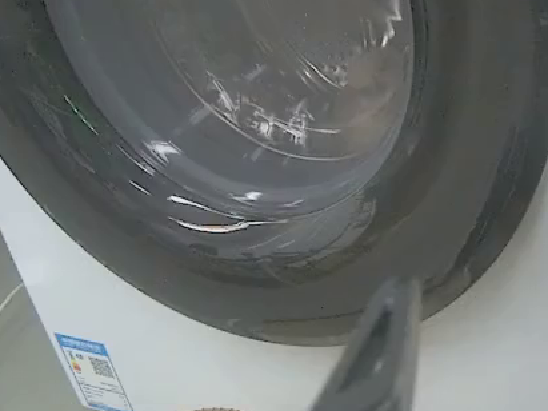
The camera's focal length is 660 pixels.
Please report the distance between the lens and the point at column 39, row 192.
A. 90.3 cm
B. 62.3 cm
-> B.
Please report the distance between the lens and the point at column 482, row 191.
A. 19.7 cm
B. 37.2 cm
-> B.
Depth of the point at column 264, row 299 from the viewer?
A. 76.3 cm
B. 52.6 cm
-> B.
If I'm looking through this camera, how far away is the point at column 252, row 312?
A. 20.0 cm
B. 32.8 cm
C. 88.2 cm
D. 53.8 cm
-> D.
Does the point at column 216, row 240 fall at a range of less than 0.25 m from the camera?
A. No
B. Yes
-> A.
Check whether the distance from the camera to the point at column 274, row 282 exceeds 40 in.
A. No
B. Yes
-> A.
